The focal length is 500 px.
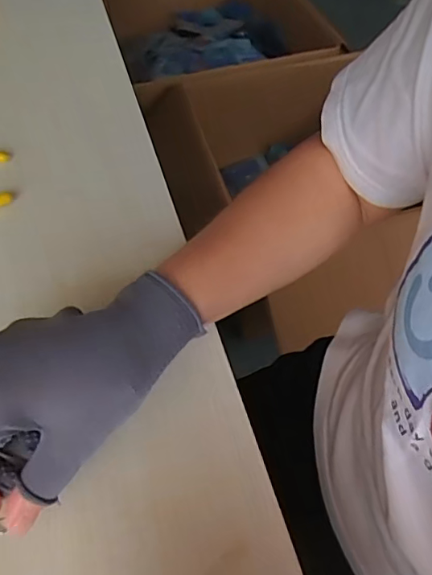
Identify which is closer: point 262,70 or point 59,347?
point 59,347

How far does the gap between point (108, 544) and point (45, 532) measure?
0.034 meters

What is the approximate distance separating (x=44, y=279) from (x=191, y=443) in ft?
0.518

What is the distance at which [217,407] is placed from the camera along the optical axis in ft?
1.033

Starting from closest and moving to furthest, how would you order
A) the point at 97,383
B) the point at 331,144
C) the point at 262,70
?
the point at 97,383 → the point at 331,144 → the point at 262,70

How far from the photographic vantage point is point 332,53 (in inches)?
46.80

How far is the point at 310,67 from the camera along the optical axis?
1160 millimetres

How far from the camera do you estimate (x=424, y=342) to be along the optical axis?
221mm

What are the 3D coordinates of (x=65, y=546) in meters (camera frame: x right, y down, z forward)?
(-0.079, 0.137, 0.274)

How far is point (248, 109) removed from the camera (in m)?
1.158

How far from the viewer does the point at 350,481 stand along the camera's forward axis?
368mm

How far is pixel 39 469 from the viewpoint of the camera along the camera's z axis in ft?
0.825

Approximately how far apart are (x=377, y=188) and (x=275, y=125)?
37.49 inches

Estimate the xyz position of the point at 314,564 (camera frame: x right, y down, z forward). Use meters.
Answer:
(0.100, 0.278, 0.500)

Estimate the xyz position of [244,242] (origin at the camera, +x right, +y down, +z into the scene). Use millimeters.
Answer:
(18, -28, 307)

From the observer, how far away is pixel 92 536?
0.906ft

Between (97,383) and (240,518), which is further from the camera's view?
(240,518)

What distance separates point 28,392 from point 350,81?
275mm

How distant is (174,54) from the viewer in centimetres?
136.8

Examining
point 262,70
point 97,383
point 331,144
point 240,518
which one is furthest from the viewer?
point 262,70

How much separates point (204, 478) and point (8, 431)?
113 millimetres

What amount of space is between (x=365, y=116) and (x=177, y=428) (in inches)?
8.94
